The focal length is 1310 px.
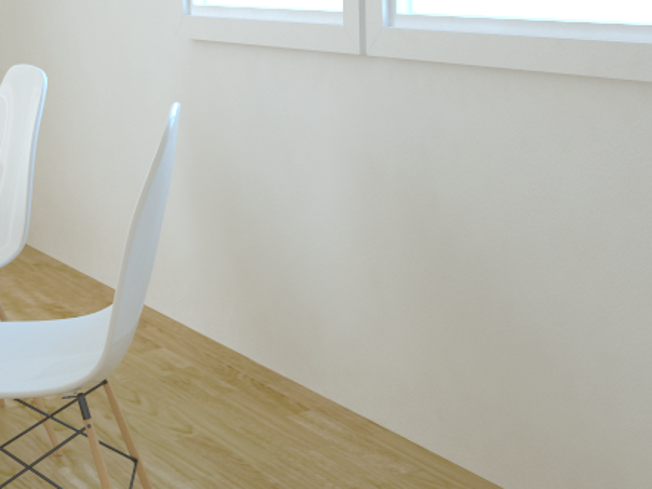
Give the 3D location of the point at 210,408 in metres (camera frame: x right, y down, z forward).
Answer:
(-0.30, 0.42, 3.33)

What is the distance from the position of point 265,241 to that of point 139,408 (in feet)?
1.88

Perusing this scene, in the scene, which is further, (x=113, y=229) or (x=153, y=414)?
(x=113, y=229)

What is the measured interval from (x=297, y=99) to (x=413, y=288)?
2.01 ft

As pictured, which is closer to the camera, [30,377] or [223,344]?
[30,377]

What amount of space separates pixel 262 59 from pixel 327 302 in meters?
0.66

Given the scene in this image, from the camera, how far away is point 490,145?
106 inches

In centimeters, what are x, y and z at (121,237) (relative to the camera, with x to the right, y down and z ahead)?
(-69, -3, 437)

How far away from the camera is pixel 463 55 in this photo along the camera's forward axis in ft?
8.71

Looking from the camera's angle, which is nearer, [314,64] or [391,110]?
[391,110]

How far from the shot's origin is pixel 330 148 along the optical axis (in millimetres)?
3204

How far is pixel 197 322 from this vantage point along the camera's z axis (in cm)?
398

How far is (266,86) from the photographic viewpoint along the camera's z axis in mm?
3417

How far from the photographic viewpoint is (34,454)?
3.05m

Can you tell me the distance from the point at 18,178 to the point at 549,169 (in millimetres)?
1239

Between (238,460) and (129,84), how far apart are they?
158cm

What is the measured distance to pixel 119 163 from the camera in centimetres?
430

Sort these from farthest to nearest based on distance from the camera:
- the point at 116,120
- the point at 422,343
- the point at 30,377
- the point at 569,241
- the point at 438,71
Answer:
the point at 116,120 → the point at 422,343 → the point at 438,71 → the point at 569,241 → the point at 30,377

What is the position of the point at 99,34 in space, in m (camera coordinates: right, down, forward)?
(-0.75, -0.69, 4.28)

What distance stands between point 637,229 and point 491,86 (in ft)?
1.50

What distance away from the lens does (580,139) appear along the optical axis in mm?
2486

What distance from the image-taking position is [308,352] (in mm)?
3441

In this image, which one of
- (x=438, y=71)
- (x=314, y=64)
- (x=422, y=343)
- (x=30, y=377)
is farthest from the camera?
(x=314, y=64)
